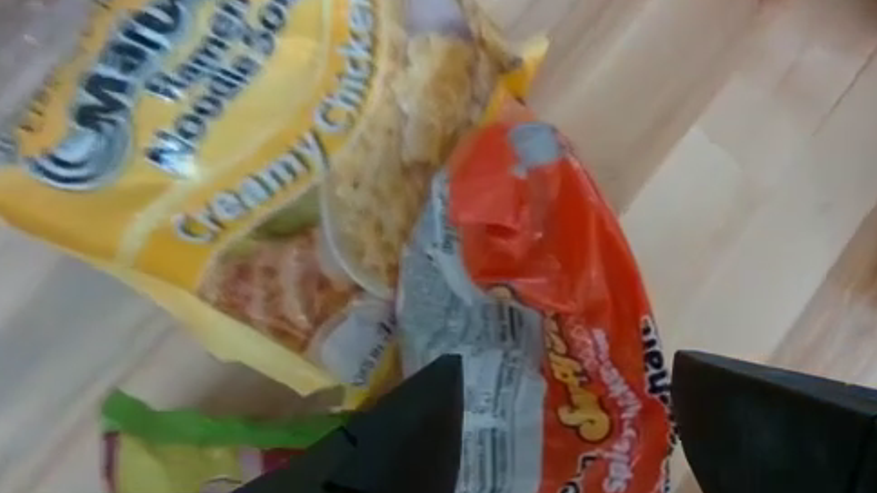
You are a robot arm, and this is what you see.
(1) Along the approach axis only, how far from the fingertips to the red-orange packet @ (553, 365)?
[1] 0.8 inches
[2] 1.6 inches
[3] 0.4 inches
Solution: [1]
